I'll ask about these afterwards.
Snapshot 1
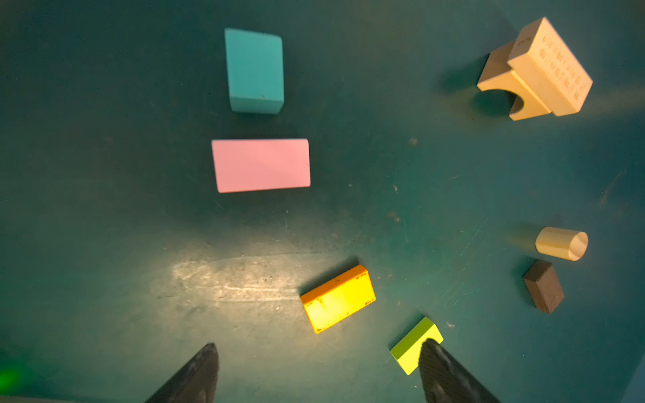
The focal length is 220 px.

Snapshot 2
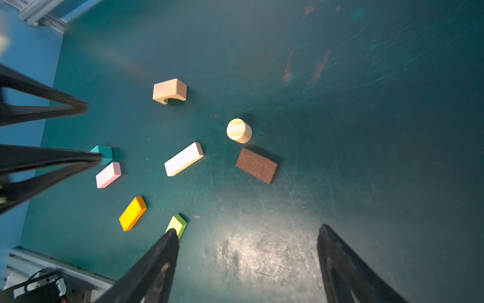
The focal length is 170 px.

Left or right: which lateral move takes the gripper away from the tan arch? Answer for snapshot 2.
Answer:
right
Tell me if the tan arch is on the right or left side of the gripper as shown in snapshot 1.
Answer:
right
